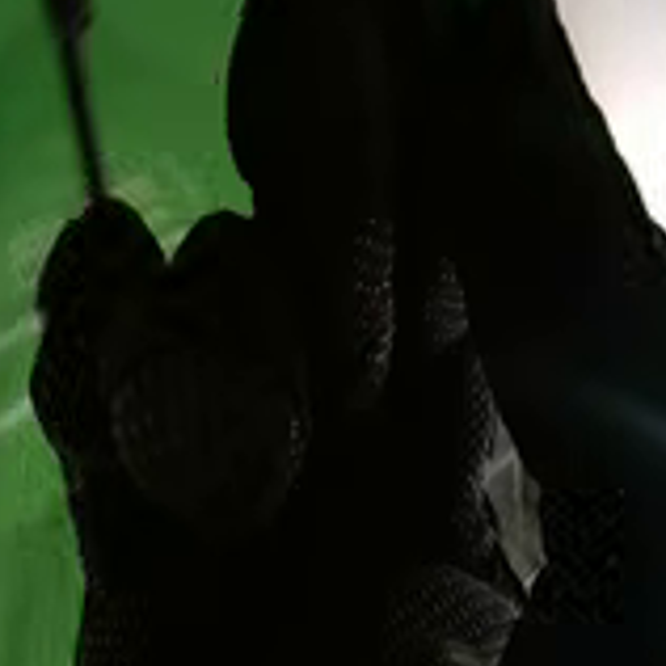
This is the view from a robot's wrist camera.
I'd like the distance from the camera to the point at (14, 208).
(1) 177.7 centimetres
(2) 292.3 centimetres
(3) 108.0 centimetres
(3) 108.0 centimetres
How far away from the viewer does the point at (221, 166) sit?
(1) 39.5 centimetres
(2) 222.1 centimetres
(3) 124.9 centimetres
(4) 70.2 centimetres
(3) 124.9 centimetres
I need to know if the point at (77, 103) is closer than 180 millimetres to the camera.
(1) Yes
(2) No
(2) No
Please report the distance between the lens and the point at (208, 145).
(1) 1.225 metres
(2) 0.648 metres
(1) 1.225 metres
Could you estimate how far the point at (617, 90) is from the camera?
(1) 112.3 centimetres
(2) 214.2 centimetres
(2) 214.2 centimetres
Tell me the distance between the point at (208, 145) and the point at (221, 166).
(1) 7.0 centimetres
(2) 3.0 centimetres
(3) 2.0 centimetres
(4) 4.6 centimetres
(4) 4.6 centimetres
